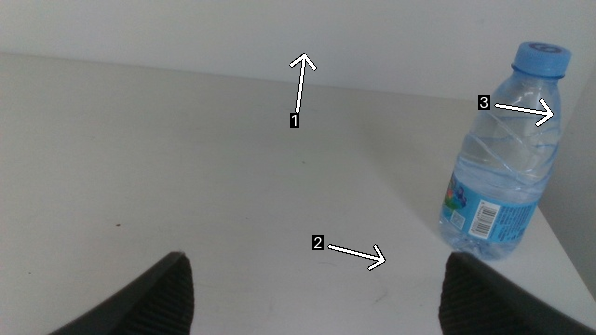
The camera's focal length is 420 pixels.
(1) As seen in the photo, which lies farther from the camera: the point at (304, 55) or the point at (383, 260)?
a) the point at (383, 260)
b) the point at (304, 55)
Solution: b)
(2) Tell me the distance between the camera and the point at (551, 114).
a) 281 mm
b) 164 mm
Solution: a)
